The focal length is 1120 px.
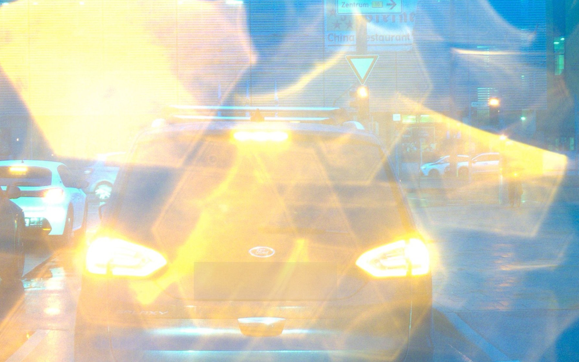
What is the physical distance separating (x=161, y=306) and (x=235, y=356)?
0.41 metres

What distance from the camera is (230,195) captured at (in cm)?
514

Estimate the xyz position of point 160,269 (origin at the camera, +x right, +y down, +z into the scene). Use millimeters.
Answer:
(-598, 405, 5151)

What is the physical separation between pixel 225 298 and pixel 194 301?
15 cm

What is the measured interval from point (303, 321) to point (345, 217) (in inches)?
20.0

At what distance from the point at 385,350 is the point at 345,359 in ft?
0.63

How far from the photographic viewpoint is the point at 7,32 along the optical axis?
2631cm

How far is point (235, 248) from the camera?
5117 millimetres

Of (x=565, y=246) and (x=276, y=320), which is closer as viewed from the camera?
(x=276, y=320)

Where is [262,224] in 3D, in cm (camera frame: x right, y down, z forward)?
(-13, 20, 511)

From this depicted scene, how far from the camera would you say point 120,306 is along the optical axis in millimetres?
5135

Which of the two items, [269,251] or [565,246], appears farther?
[565,246]

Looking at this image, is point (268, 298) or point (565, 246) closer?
point (268, 298)

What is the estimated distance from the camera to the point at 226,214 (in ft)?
16.8

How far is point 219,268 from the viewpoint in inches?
200

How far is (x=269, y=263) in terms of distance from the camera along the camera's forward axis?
512 centimetres

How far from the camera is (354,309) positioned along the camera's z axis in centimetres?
514

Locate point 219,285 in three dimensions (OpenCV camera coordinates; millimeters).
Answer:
(-321, 475, 5112)

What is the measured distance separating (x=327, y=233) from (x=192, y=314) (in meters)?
0.71

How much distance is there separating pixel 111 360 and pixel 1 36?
886 inches

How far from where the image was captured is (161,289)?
16.7ft
